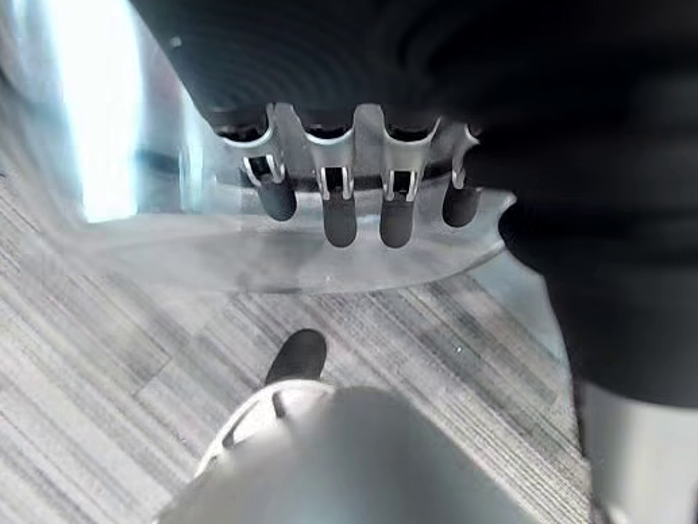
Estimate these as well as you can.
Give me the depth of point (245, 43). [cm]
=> 7.9 cm
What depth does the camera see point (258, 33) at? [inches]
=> 3.0 in
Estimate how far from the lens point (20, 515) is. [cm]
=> 51.8 cm
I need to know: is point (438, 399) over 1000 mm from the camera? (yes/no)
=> No
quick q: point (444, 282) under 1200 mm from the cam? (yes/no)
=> Yes
